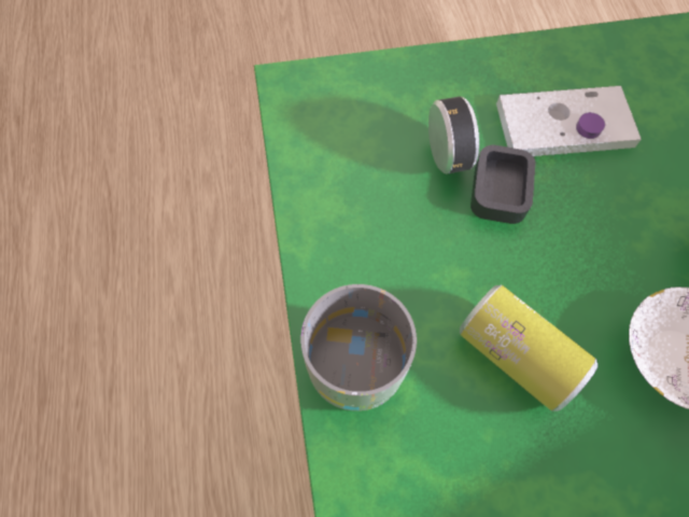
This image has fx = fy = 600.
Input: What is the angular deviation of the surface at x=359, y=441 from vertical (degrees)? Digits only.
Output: 90
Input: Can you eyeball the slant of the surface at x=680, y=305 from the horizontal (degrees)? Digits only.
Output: 49
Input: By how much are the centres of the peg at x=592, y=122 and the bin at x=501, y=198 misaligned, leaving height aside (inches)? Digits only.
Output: 5
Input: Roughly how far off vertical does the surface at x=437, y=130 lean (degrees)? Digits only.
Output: 0
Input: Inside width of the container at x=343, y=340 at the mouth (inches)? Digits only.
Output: 4
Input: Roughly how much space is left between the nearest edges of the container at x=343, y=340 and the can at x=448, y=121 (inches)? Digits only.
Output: 7
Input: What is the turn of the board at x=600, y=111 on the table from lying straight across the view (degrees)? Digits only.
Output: 6
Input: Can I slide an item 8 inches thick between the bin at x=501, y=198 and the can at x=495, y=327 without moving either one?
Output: no
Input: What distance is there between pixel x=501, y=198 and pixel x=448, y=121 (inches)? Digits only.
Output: 5
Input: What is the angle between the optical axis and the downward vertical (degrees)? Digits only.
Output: 25
